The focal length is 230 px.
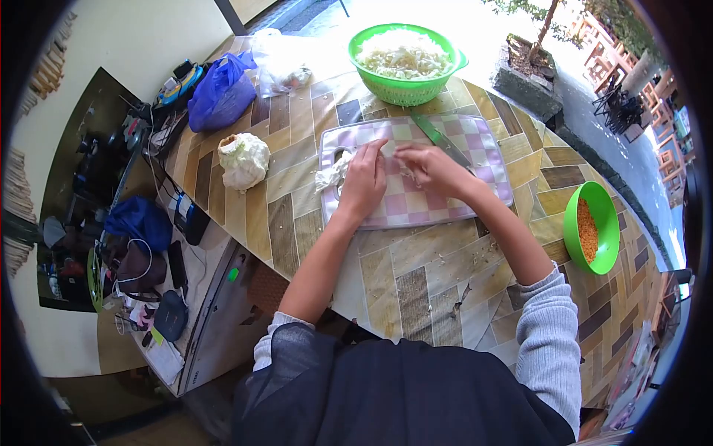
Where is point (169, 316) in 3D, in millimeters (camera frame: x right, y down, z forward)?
(-665, 356, 560)

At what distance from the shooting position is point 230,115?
18.57 inches

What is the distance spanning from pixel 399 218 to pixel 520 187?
272 millimetres

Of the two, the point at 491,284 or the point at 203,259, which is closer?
the point at 491,284

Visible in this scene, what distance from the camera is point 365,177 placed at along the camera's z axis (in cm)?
34.3

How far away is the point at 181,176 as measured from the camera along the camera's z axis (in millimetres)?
489

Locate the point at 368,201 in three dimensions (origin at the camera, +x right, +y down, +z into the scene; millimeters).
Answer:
(22, -23, 349)

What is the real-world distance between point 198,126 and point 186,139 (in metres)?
0.145

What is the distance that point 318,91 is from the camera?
49.3cm

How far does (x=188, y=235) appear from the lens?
1.942ft

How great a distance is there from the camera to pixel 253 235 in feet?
1.365

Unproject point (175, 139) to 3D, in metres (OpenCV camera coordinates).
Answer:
(-0.575, -0.249, 0.534)

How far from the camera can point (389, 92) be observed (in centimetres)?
37.6

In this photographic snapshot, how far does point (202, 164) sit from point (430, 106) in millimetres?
570

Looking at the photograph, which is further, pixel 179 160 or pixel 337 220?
pixel 179 160

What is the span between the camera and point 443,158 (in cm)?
31.7

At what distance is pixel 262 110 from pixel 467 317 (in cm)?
63.0

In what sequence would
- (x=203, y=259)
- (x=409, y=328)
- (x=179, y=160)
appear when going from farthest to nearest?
(x=203, y=259) → (x=179, y=160) → (x=409, y=328)

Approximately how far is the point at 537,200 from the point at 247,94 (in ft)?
2.367

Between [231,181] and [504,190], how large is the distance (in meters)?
0.525

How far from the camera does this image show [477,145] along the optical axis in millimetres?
389

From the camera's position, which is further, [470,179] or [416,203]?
[416,203]

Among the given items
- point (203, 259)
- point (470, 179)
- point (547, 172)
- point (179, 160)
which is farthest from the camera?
point (203, 259)
